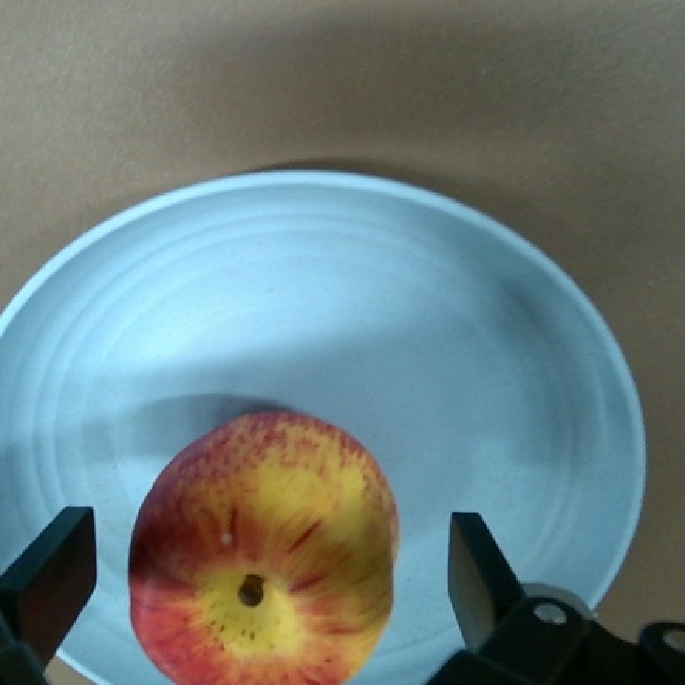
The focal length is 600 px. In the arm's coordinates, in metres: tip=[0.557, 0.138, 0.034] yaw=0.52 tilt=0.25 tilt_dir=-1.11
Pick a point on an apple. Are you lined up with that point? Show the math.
Apple: at (266, 534)
Spot straight below the gripper: (273, 547)
Gap right in the picture: about 0.000 m
Gap up in the picture: about 0.023 m
Picture right, in the arm's axes = (cos(yaw), sin(yaw)) = (cos(0.52), sin(0.52)) = (0.868, 0.497)
Picture up, in the arm's axes = (-sin(yaw), cos(yaw)) = (-0.497, 0.868)
Move = gap right * picture right + gap up * picture up = 0.000 * (0.868, 0.497) + 0.023 * (-0.497, 0.868) = (-0.011, 0.020) m
Target = tip + move = (0.557, 0.138) + (-0.011, 0.020) = (0.546, 0.158) m
Length of the move = sqrt((-0.011)^2 + 0.020^2) = 0.023 m
Lined up (within 0.02 m)? 0.023 >= 0.02, so no
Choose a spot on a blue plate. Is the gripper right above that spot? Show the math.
Blue plate: at (359, 302)
Spot straight below the gripper: (273, 547)
Gap right in the picture: about 0.025 m
Gap up in the picture: about 0.060 m
Picture right, in the arm's axes = (cos(yaw), sin(yaw)) = (cos(0.52), sin(0.52)) = (0.868, 0.497)
Picture up, in the arm's axes = (-sin(yaw), cos(yaw)) = (-0.497, 0.868)
Move = gap right * picture right + gap up * picture up = 0.025 * (0.868, 0.497) + 0.060 * (-0.497, 0.868) = (-0.008, 0.065) m
Target = tip + move = (0.557, 0.138) + (-0.008, 0.065) = (0.549, 0.203) m
Length of the move = sqrt((-0.008)^2 + 0.065^2) = 0.065 m
Lined up (within 0.02 m)? 0.065 >= 0.02, so no
